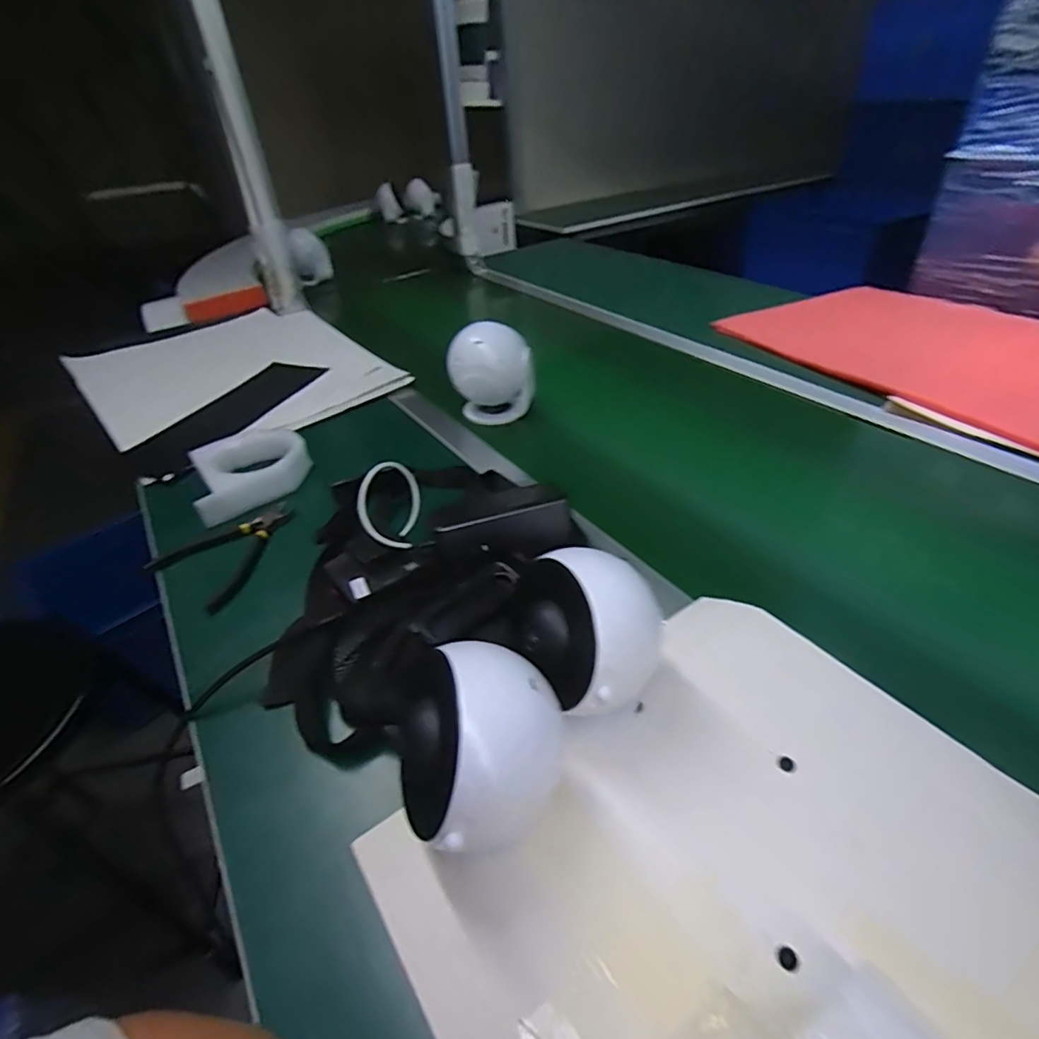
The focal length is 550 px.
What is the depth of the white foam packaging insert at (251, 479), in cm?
66.0
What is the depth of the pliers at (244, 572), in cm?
57.1
